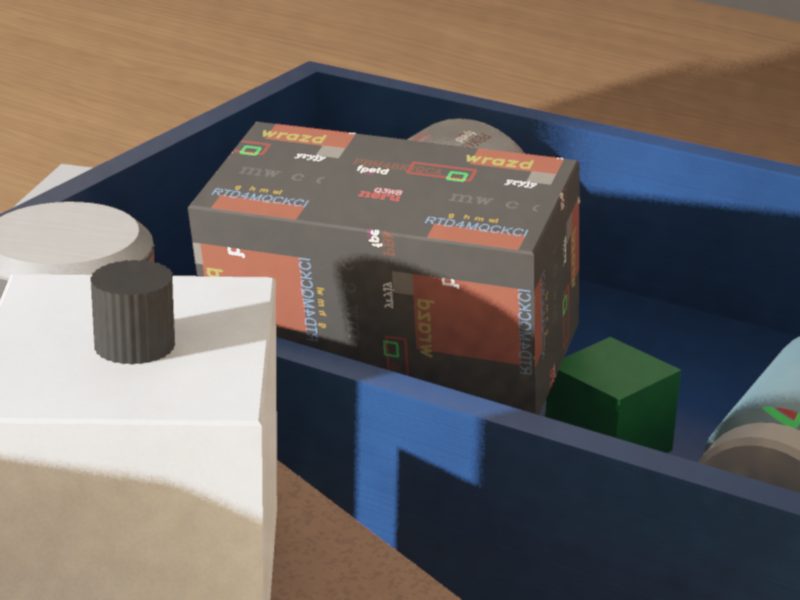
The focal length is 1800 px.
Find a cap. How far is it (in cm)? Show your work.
Pixel: (133, 311)
Opposite edges: (130, 260), (136, 363)
Size in pixels = sqrt((136 - 130)**2 + (363 - 260)**2) = 103 px
Physical size ~ 2.5 cm
Depth = focal length * physical size / size in pixels = 1800 * 2.5 / 103 = 43.7 cm
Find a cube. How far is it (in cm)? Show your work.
Pixel: (617, 394)
Opposite edges: (558, 371), (676, 406)
Size in pixels = sqrt((676 - 558)**2 + (406 - 371)**2) = 123 px
Physical size ~ 4.7 cm
Depth = focal length * physical size / size in pixels = 1800 * 4.7 / 123 = 68.8 cm
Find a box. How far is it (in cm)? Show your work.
Pixel: (404, 253)
Opposite edges: (193, 243), (578, 290)
Size in pixels = sqrt((578 - 193)**2 + (290 - 243)**2) = 388 px
Physical size ~ 14.3 cm
Depth = focal length * physical size / size in pixels = 1800 * 14.3 / 388 = 66.3 cm
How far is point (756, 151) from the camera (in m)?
0.976
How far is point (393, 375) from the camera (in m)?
0.581
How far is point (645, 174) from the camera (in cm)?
78.0
